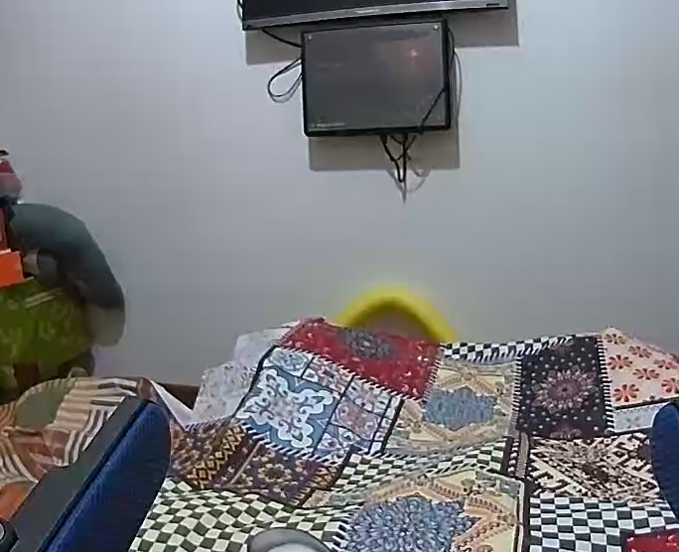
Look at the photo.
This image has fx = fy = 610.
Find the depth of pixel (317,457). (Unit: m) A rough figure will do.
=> 0.78 metres.
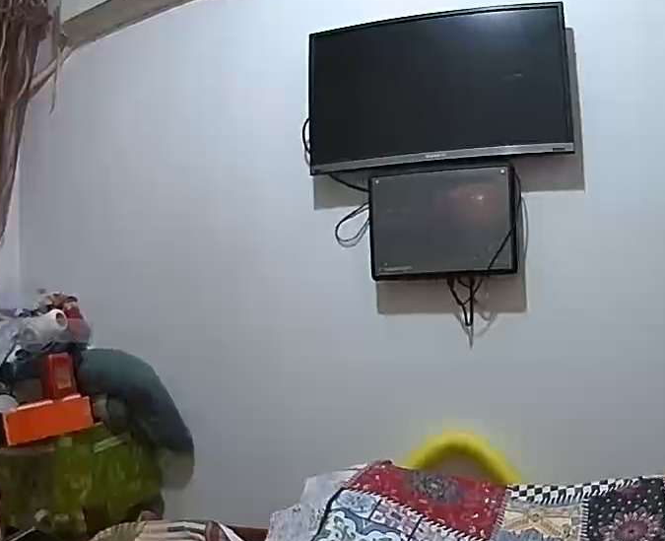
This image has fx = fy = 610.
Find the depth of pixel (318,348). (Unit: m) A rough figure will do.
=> 1.79 metres.
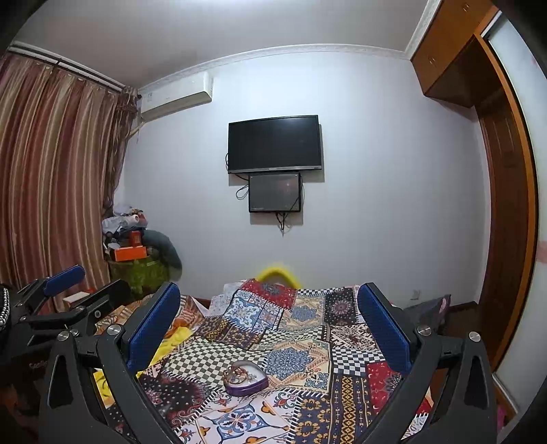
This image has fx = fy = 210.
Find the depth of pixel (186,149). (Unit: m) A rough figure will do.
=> 1.78 metres.
